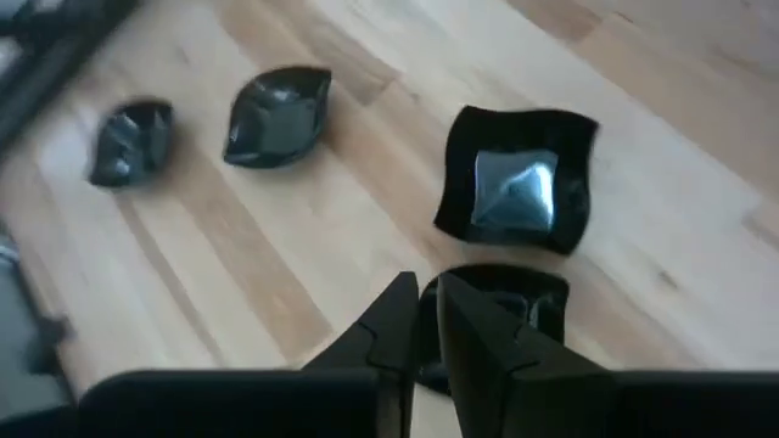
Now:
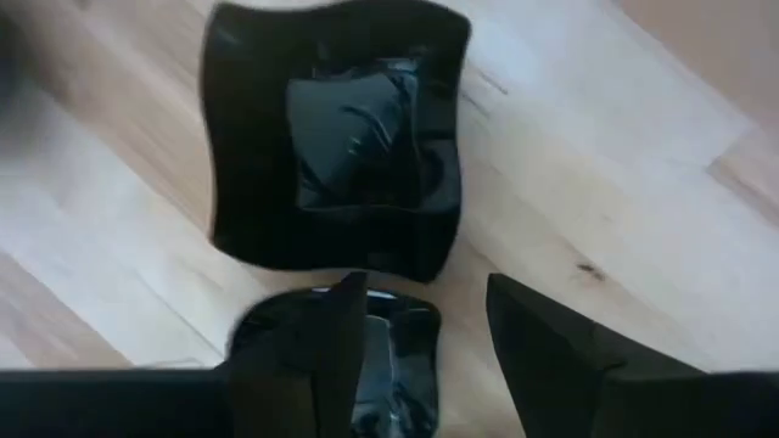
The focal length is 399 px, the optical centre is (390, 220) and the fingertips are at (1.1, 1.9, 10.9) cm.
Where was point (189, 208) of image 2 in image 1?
[394, 216]
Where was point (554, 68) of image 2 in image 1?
[633, 158]
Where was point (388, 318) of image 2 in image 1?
[521, 292]
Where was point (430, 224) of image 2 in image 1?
[568, 229]
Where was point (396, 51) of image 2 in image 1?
[544, 139]
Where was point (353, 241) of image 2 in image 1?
[514, 234]
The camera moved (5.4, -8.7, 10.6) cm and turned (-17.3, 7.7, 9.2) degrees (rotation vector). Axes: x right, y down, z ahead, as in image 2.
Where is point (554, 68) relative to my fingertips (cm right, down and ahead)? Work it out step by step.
Same point in image 1: (633, 158)
Lens distortion: small
With the camera's turn undone = (633, 158) rotated by (17.3, -7.7, -9.2) degrees = (564, -3)
Parallax in y = -3 - 68 = -71 px
Pixels from centre = -3 - 220 = -223 px
Depth = (focal length * move down - pixels from centre * move ahead) / parallax = (399 * (-8.7) - (-223) * 10.6) / (-71) = (-3471.3 - (-2363.8)) / (-71) = -1107.5 / (-71) = 15.6 cm
Right of the camera = (x - centre x) * depth / focal length = (554 - 390) * 15.6 / 399 = 6.4 cm
Down from the camera = (y - centre y) * depth / focal length = (68 - 220) * 15.6 / 399 = -5.9 cm
From the fingertips = (right, down, depth) - fingertips = (6.4, -5.9, 15.6) - (1.1, 1.9, 10.9) = (5.3, -7.8, 4.7) cm
Between the fingers? no
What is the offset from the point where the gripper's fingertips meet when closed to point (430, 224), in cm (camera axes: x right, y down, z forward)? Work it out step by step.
Same point in image 1: (568, 229)
Lens distortion: small
With the camera's turn undone = (568, 229) rotated by (17.3, -7.7, -9.2) degrees = (503, 84)
Parallax in y = 84 - 224 = -140 px
Pixels from centre = 84 - 220 = -136 px
Depth = (focal length * move down - pixels from centre * move ahead) / parallax = (399 * (-8.7) - (-136) * 10.6) / (-140) = (-3471.3 - (-1441.6)) / (-140) = -2029.7 / (-140) = 14.5 cm
Right of the camera = (x - centre x) * depth / focal length = (430 - 390) * 14.5 / 399 = 1.5 cm
Down from the camera = (y - centre y) * depth / focal length = (224 - 220) * 14.5 / 399 = 0.1 cm
From the fingertips = (right, down, depth) - fingertips = (1.5, 0.1, 14.5) - (1.1, 1.9, 10.9) = (0.4, -1.8, 3.6) cm
Between the fingers? no
